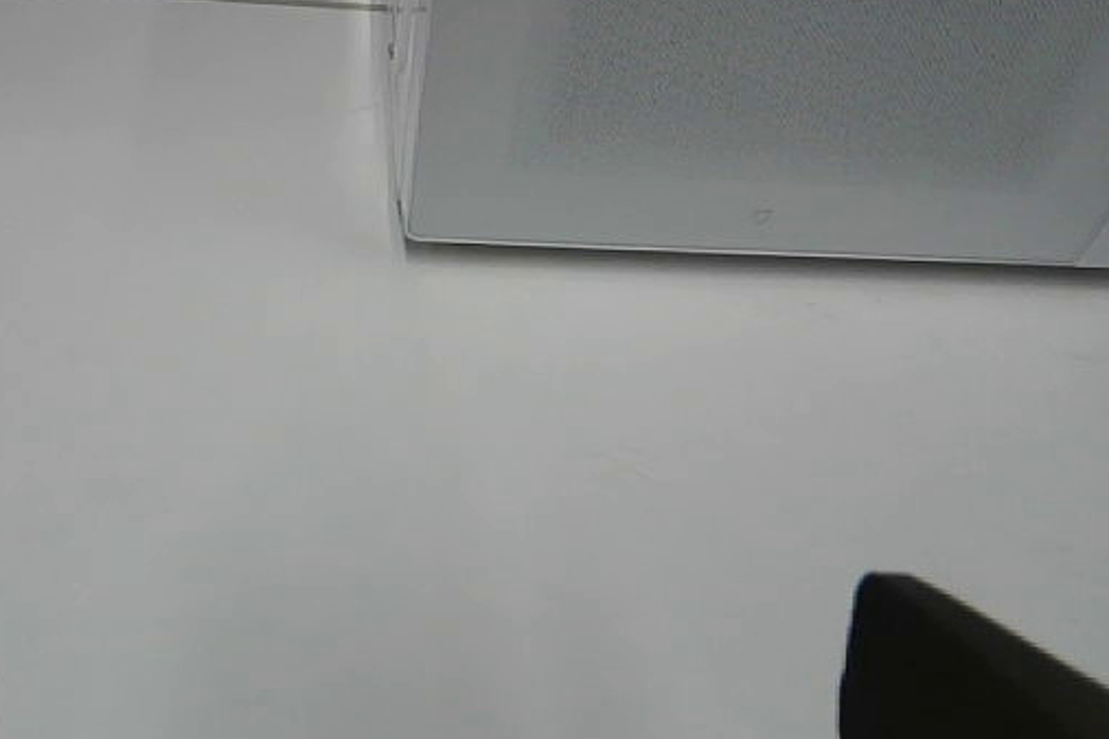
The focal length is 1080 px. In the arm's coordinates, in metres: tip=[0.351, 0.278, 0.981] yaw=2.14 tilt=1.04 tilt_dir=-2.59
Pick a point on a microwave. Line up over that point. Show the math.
Microwave: at (711, 75)
Where the gripper would land: below the picture
Error right in the picture ≈ 0.134 m
Error up in the picture ≈ 0.335 m
Picture right, in the arm's axes = (cos(yaw), sin(yaw)) = (cos(2.14), sin(2.14)) = (-0.539, 0.842)
Picture up, in the arm's axes = (-sin(yaw), cos(yaw)) = (-0.842, -0.539)
Move = error right * picture right + error up * picture up = 0.134 * (-0.539, 0.842) + 0.335 * (-0.842, -0.539) = (-0.354, -0.068) m
Goal = tip + move = (0.351, 0.278) + (-0.354, -0.068) = (-0.003, 0.210) m
Distance to move = sqrt((-0.354)^2 + (-0.068)^2) = 0.360 m
Lined up before moving (within 0.02 m)? 0.360 >= 0.02, so no
